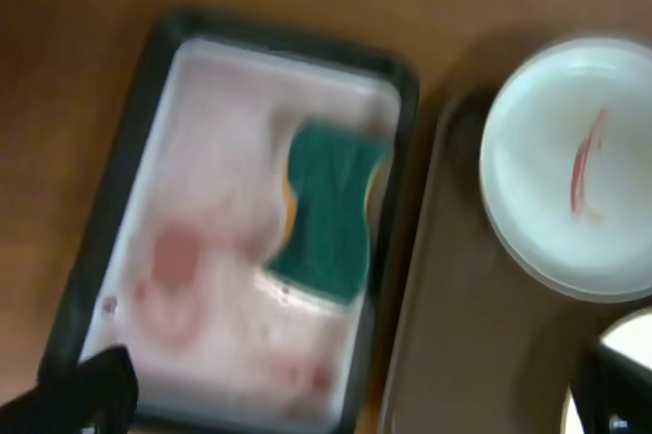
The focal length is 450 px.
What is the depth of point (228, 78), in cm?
33.0
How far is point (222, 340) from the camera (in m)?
0.30
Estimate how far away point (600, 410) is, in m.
0.09
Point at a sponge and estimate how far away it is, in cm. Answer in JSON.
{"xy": [321, 263], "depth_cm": 28.6}
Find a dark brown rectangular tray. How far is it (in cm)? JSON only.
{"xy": [495, 334], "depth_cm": 31.9}
